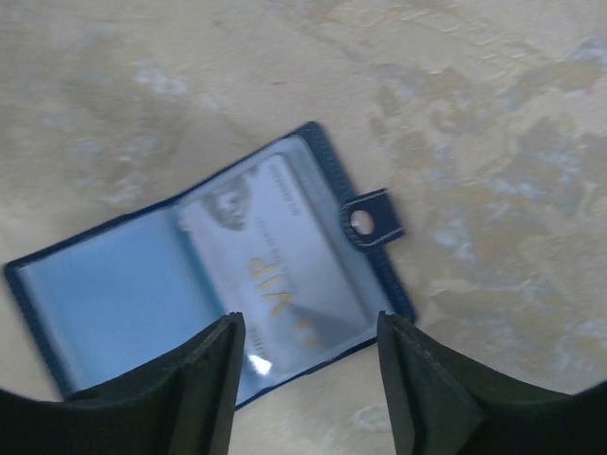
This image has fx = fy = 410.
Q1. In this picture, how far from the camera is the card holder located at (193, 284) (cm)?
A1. 18.8 centimeters

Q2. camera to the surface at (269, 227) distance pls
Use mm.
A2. 181 millimeters

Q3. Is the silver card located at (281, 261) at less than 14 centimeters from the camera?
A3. No

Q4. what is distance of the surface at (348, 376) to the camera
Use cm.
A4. 18.8 centimeters

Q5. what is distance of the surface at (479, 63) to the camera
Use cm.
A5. 18.3 centimeters

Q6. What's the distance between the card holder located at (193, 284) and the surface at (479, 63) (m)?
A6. 0.163 meters

